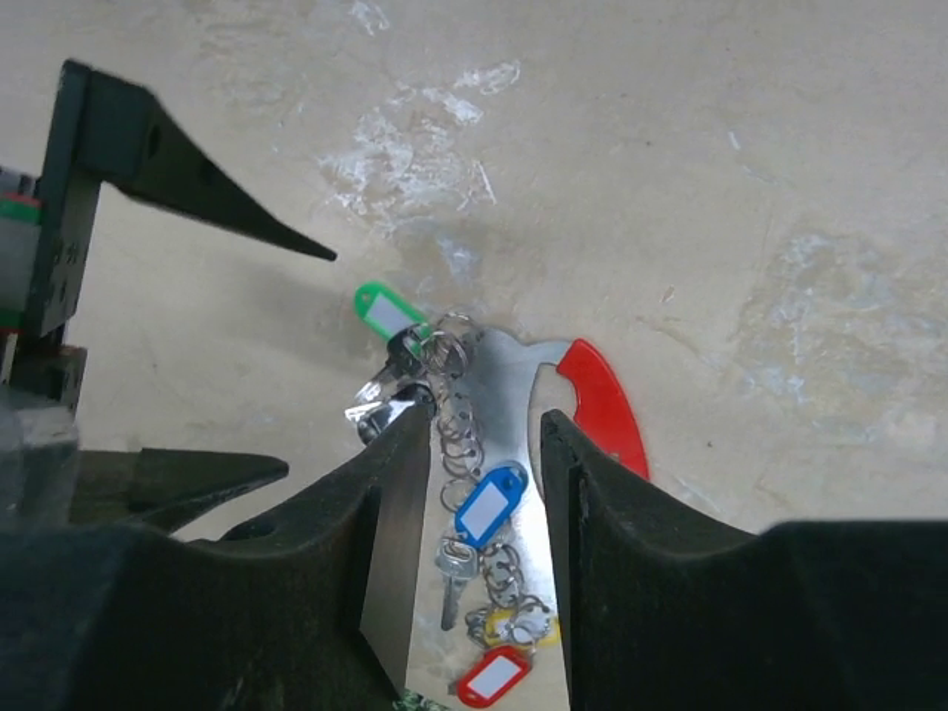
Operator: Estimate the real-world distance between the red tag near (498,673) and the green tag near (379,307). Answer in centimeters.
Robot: 20.6 cm
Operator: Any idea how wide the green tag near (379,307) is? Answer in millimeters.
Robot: 23 mm
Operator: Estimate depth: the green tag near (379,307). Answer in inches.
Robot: 12.2 in
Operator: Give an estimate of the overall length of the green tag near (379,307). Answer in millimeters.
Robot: 33 mm
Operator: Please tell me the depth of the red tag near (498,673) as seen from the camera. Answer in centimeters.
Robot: 31.0 cm
